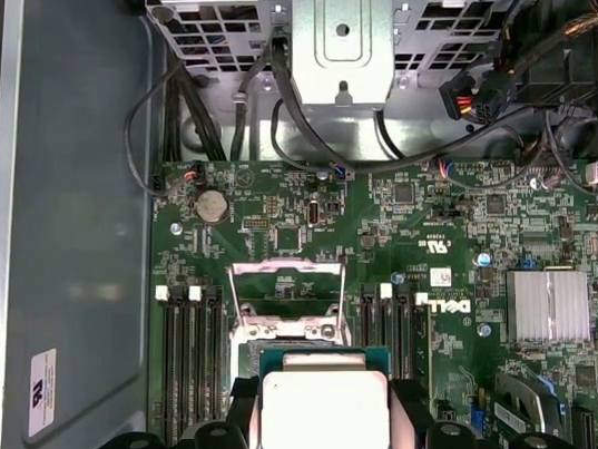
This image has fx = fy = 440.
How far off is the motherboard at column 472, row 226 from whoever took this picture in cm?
28.1 cm
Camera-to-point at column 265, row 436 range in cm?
14.0 cm
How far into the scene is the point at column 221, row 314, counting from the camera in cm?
27.8 cm
